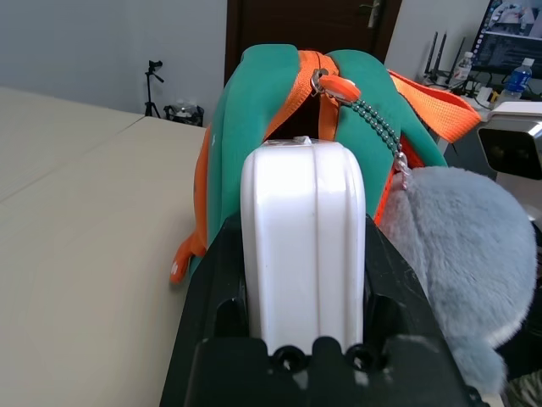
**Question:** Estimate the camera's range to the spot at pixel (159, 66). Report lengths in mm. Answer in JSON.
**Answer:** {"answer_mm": 2320}

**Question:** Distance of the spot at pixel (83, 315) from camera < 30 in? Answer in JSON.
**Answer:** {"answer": true}

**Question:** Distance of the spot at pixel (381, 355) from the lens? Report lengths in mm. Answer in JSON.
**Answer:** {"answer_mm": 66}

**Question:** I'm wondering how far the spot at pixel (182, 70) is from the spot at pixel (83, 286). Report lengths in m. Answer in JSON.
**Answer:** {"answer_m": 2.284}

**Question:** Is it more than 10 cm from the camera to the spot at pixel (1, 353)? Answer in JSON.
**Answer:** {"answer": true}

